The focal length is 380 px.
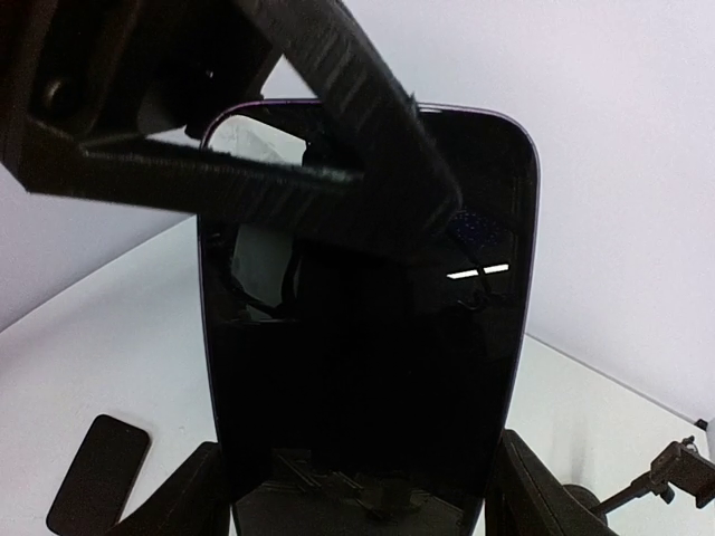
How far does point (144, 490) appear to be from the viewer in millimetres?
304

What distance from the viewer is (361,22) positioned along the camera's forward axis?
52.4 centimetres

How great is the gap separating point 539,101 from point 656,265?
1.048 ft

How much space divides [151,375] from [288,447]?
15.88 inches

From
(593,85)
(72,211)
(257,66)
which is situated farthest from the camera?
(72,211)

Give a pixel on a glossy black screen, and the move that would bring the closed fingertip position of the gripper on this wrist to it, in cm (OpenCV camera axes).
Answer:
(369, 380), offset (0.5, -2.7, -0.9)

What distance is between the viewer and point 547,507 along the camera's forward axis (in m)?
0.060

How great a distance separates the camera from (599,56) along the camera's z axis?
1.280 feet

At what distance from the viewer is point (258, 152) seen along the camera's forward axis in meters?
0.072

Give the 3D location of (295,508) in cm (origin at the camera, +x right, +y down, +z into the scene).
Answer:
(-1.5, 6.6, 9.1)

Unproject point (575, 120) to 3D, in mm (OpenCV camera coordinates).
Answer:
(320, -211, 451)

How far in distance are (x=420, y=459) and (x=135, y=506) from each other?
35.6 cm

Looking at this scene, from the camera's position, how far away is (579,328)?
23.46 inches

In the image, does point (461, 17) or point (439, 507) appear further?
point (461, 17)

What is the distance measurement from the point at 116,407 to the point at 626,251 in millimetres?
737

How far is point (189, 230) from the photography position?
0.642 m

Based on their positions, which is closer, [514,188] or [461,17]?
[514,188]

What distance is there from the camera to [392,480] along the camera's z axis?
89 mm
